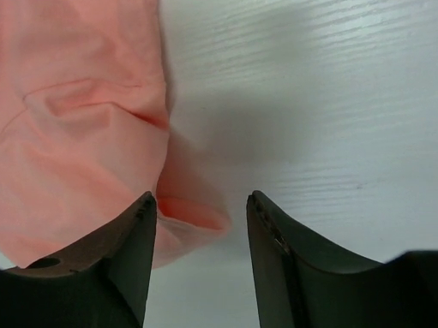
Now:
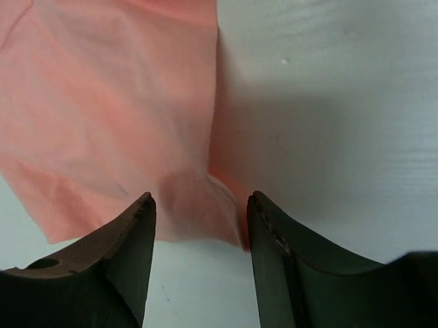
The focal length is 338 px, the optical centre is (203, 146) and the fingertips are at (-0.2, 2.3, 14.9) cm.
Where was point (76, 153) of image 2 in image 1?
[65, 221]
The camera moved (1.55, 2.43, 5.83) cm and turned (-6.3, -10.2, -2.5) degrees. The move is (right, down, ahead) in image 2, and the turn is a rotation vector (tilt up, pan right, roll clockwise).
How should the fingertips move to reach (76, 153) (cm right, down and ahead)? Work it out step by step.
Match in image 1: (65, 221)
Lens distortion: small
Without the rotation = (65, 221) rotated by (6.3, 10.2, 2.5) degrees = (131, 175)
Parallax in x = 131 - 76 = 55 px
Pixels from centre = 131 - 203 = -72 px
Depth = (focal length * move right - pixels from centre * move ahead) / parallax = (338 * 1.55 - (-72) * 5.83) / 55 = (523.9 - (-419.76)) / 55 = 943.66 / 55 = 17.2 cm
Right of the camera = (x - centre x) * depth / focal length = (76 - 203) * 17.2 / 338 = -6.5 cm
Down from the camera = (y - centre y) * depth / focal length = (153 - 146) * 17.2 / 338 = 0.4 cm
Offset = (right, down, depth) - fingertips = (-6.5, 0.4, 17.2) - (-0.2, 2.3, 14.9) = (-6.3, -1.9, 2.3) cm
Between the fingers? no
